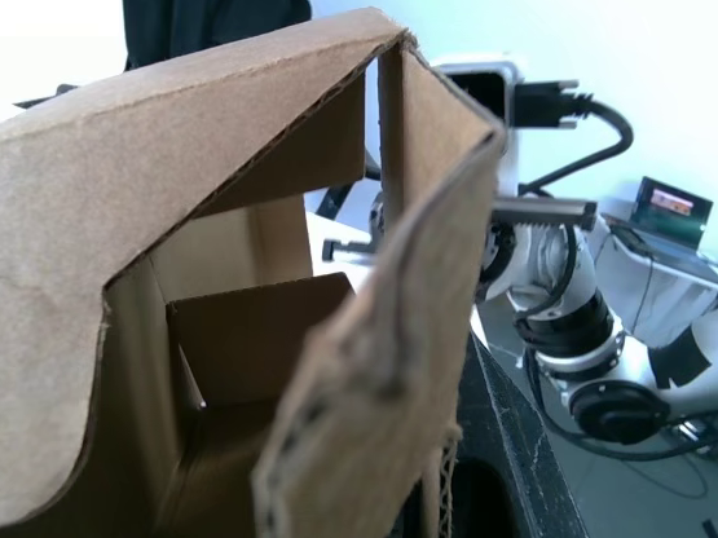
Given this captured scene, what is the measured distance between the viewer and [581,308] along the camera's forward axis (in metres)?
0.355

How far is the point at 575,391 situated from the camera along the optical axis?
0.400 metres

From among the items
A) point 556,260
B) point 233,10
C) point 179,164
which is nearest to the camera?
point 179,164

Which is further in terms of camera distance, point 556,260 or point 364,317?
point 556,260

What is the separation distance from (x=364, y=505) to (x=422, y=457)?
0.010 metres

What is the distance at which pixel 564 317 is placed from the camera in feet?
1.178

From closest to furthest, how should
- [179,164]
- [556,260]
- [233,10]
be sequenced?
1. [179,164]
2. [556,260]
3. [233,10]

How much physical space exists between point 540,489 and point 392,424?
0.066ft

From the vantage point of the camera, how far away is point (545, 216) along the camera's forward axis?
8.57 inches

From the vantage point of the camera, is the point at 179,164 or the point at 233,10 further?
the point at 233,10

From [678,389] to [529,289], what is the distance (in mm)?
147

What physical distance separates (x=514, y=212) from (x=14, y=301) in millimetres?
195

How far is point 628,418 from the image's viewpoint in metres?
0.393

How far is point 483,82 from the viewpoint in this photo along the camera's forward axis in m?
0.229

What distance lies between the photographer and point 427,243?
0.065 meters

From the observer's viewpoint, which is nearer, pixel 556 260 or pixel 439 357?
pixel 439 357

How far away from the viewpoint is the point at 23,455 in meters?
0.069

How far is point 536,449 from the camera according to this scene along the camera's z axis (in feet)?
0.225

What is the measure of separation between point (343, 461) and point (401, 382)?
1.2 centimetres

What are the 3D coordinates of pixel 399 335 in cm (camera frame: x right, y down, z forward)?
(0.5, 0.8, 6.2)

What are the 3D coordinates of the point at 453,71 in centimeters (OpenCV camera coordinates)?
(4.3, -9.0, 23.0)

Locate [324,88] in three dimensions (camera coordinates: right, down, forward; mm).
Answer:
(-4, -22, 61)
